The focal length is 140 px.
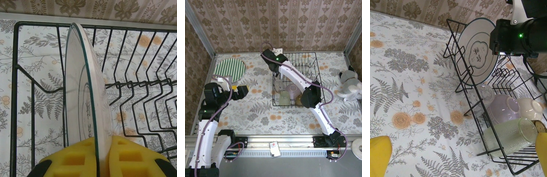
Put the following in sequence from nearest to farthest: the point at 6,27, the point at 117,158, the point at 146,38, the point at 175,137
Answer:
the point at 117,158 < the point at 175,137 < the point at 6,27 < the point at 146,38

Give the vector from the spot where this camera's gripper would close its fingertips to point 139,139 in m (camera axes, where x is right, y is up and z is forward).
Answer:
(0.090, -0.063, 0.180)

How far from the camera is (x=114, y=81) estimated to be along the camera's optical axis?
1.006 ft

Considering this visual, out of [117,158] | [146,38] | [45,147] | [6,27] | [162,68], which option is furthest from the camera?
[146,38]

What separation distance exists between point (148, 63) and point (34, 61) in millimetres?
256

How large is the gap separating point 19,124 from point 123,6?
351 millimetres

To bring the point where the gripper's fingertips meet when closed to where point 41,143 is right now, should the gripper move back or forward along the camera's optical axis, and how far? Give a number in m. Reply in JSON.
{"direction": "forward", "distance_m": 0.151}

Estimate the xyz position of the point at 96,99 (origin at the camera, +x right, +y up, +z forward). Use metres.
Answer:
(0.004, -0.005, 0.070)

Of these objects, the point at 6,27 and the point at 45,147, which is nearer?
the point at 45,147

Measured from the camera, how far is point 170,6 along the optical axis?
36.5cm

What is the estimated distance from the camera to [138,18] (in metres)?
0.394

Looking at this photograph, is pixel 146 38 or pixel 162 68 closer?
pixel 162 68

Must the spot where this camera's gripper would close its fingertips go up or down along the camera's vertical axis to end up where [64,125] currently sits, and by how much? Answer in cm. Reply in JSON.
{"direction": "down", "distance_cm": 2.9}

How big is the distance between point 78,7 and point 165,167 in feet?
1.224

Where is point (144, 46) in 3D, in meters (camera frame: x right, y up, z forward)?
(0.144, 0.107, 0.356)

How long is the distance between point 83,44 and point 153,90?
0.907 feet

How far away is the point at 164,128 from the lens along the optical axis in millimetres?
289

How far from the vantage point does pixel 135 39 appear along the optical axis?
35.9 centimetres

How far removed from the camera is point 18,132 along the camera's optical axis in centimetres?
24.4

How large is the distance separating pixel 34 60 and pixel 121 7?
25.0 centimetres

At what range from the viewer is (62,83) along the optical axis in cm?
28.4

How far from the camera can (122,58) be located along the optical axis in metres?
0.332

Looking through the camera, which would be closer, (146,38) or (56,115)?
(56,115)

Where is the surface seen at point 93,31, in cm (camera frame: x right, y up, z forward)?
(1.1, 13.6, 34.3)

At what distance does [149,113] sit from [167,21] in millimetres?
306

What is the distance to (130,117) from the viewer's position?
28.5cm

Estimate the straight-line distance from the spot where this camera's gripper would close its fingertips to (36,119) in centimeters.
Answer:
19.2
